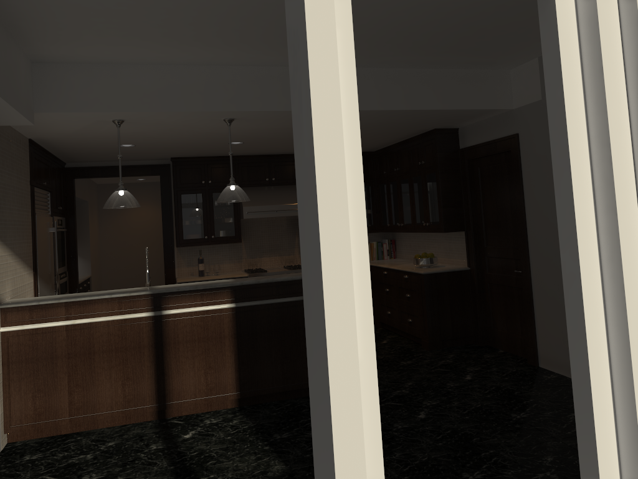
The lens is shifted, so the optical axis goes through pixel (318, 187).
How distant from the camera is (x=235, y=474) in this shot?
351cm

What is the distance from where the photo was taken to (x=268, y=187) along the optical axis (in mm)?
8006

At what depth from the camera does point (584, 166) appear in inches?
53.5

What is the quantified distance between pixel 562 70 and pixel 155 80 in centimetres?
393

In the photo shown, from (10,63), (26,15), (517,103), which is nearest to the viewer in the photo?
(26,15)

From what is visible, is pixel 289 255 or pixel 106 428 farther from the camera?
pixel 289 255

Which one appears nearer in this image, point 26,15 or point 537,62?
point 26,15

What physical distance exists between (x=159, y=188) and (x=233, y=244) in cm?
385

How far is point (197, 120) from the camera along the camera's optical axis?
5148 mm

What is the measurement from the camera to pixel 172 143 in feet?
21.0

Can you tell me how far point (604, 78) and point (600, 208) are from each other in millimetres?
313

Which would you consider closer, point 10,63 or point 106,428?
point 10,63

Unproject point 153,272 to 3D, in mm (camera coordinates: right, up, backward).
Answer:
(-3352, -1729, -11145)

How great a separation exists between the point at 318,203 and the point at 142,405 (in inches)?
164

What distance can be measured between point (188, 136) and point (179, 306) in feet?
6.80

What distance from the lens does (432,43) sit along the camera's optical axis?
15.1ft

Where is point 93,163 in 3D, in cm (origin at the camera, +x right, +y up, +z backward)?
(-315, 33, -769)

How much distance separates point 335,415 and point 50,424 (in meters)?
4.18

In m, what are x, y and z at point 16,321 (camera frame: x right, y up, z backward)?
(-2.38, -1.06, -4.34)

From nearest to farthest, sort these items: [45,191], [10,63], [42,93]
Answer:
[10,63]
[42,93]
[45,191]

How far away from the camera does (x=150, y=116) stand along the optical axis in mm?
4841

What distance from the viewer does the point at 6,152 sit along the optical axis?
15.4ft

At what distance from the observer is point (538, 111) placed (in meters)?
5.29
